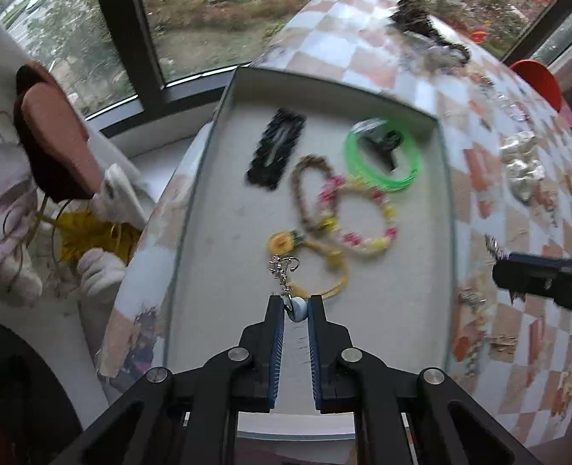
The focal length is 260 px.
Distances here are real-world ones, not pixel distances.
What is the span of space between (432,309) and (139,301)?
0.830 feet

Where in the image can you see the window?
(122, 15)

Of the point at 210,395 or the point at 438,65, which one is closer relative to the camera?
the point at 210,395

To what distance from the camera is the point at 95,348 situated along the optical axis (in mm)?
569

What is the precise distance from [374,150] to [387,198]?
0.168 ft

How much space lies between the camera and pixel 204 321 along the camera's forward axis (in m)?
0.182

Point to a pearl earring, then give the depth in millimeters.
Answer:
(298, 310), 128 millimeters

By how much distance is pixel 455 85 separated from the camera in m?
0.307

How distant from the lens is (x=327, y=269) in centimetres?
20.2

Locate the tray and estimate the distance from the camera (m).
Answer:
(208, 217), 0.201 m

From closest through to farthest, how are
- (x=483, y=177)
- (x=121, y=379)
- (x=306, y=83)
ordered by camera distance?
(x=121, y=379)
(x=306, y=83)
(x=483, y=177)

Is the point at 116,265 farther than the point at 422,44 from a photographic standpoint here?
Yes

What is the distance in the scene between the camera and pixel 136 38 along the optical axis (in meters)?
0.412

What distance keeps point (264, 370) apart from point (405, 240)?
186mm

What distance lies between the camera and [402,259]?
0.214 m

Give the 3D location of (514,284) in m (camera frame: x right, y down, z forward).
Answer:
(0.134, 0.031, 0.110)

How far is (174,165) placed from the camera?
2.697ft

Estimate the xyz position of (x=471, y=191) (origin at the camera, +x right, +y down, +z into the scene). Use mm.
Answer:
(216, -49, 252)

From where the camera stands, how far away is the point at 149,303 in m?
0.186

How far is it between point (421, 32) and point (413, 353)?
0.475 m
